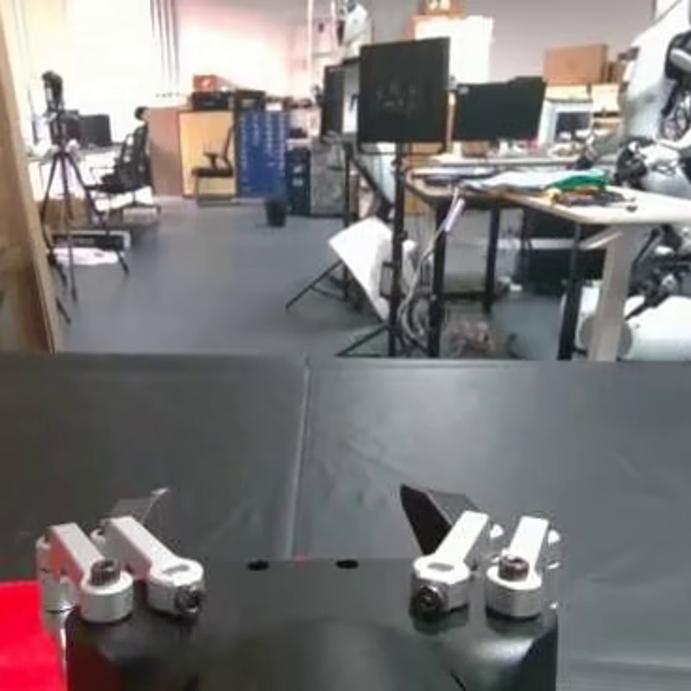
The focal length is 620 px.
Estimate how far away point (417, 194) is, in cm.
228.1
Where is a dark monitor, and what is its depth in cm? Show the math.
Pixel: (500, 109)
Endpoints: (499, 83), (499, 139)
Span in pixels = 139 - 83 = 56 px
Real span ≈ 31.6 cm
Depth = focal length · real span / span in pixels = 620 · 31.6 / 56 = 349.9 cm
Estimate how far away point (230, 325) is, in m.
3.34
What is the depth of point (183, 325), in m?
3.37
